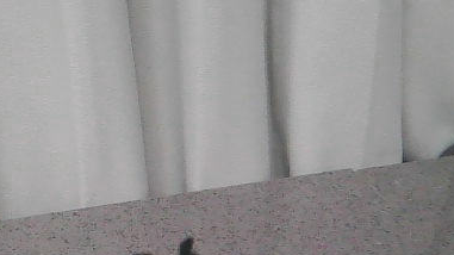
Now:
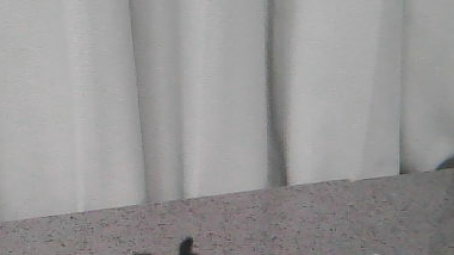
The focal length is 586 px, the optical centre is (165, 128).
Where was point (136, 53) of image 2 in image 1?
[135, 47]
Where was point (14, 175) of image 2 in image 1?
[16, 173]
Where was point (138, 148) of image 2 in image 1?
[139, 143]
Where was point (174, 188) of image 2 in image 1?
[177, 182]
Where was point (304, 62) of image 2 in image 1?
[304, 53]
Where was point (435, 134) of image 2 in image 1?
[437, 121]
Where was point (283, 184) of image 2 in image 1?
[285, 175]
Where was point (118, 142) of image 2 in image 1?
[119, 137]
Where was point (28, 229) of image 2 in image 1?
[31, 226]
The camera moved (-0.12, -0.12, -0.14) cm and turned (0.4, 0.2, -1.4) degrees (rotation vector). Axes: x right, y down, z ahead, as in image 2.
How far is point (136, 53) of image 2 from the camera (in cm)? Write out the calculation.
Same point in image 1: (135, 47)
Lens distortion: small
Without the rotation = (135, 47) rotated by (-0.4, -0.2, 1.4) degrees = (135, 50)
Parallax in y = 50 - 53 = -3 px, too small to triangulate
Depth ~ 54.8 cm
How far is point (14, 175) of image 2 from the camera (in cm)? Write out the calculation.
Same point in image 1: (16, 173)
Lens distortion: small
Without the rotation = (16, 173) rotated by (-0.4, -0.2, 1.4) degrees = (13, 173)
Parallax in y = 173 - 175 = -2 px, too small to triangulate
Depth ~ 58.3 cm
